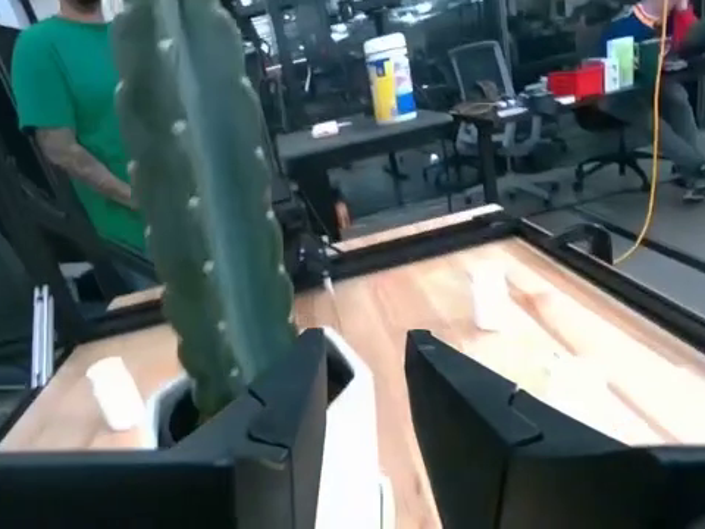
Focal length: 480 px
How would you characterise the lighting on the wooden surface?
The wooden surface is brightly lit and appears overexposed on its right side.
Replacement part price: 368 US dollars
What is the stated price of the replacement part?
The stated price of the replacement part is 368 US dollars.
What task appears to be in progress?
Robotic manipulation of objects on a tabletop.
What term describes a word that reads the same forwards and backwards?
Such a word is called a palindrome.
Figure out the depth difference between the green shirt near <69, 102> and the closer point <34, 391>
In cm, please.
71.6
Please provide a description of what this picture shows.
A dark two-fingered gripper is positioned above a wooden work surface near a tall green cactus in a white pot, with people, desks and chairs in the background.
